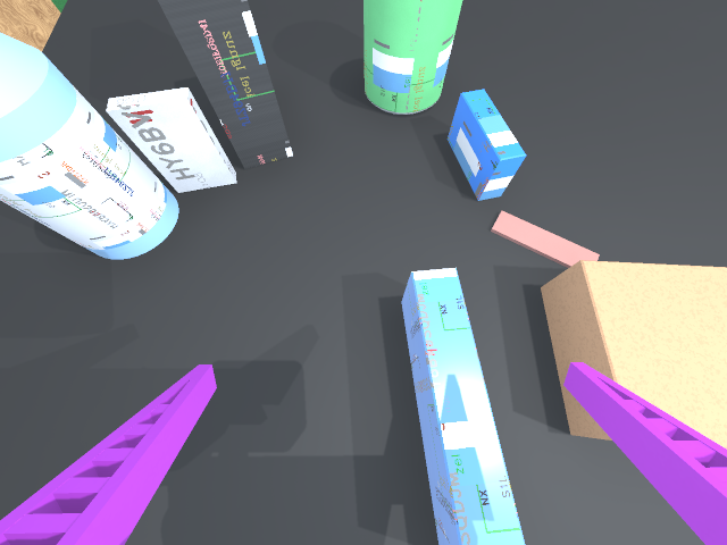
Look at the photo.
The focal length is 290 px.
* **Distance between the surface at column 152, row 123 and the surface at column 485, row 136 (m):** 0.217
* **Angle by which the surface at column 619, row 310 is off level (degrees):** 0
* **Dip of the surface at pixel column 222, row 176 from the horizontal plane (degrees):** 90
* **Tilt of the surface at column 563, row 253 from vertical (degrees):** 90
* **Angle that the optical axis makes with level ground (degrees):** 65
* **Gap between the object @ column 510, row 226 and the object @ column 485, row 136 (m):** 0.014
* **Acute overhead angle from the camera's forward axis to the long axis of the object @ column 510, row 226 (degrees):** 56
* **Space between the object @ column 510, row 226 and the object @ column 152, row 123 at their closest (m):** 0.205
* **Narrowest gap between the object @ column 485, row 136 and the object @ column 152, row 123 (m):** 0.184
